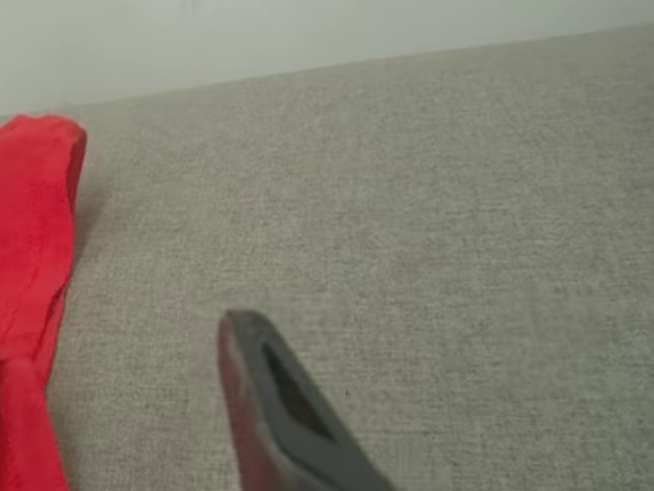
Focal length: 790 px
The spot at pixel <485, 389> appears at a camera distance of 21.7 centimetres.
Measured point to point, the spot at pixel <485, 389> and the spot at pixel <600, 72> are 19.0 centimetres apart.
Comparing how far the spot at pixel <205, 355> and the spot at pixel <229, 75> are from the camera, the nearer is the spot at pixel <205, 355>.
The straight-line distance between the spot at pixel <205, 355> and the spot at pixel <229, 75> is 36.2 centimetres.
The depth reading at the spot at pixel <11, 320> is 23.6 centimetres.
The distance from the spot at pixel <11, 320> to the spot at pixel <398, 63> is 23.5 centimetres.
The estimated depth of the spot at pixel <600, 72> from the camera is 36.1 centimetres.
